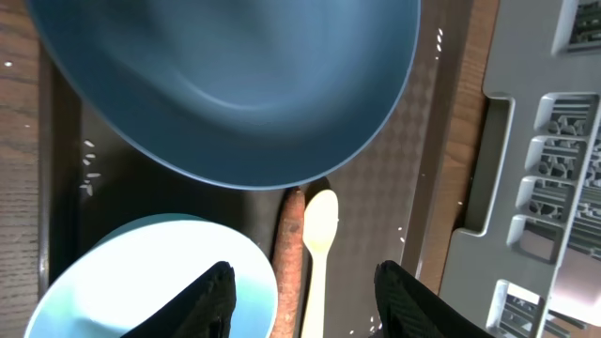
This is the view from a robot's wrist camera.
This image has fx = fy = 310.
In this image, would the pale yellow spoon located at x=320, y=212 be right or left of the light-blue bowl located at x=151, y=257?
right
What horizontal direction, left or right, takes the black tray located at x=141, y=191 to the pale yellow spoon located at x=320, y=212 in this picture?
right
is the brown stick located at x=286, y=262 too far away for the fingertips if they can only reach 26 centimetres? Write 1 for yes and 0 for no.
0
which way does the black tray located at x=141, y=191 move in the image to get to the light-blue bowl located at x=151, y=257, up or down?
down
